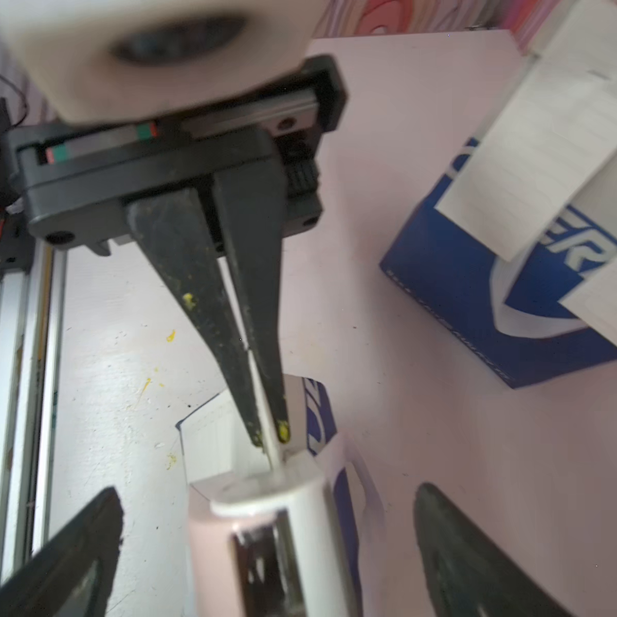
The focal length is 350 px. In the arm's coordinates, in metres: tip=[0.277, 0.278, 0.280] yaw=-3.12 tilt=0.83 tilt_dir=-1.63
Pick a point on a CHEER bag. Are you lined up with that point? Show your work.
CHEER bag: pixel (488, 298)
Where the gripper would land if lowered straight down: (274, 504)
Gap right in the image ≈ 0.222 m
Gap up in the image ≈ 0.142 m
Image right, in the arm's axes = (cos(yaw), sin(yaw)) = (cos(-3.12), sin(-3.12)) = (-1.000, -0.022)
Image up, in the arm's axes = (-sin(yaw), cos(yaw)) = (0.022, -1.000)
Move = gap right × image right + gap up × image up = 0.222 × (-1.000, -0.022) + 0.142 × (0.022, -1.000) = (-0.219, -0.147) m
Target = tip + move = (0.277, 0.278) + (-0.219, -0.147) = (0.058, 0.131) m
Distance to move = √((-0.219)² + (-0.147)²) = 0.264 m
Lined up (within 0.02 m)? 0.264 ≥ 0.02, so no
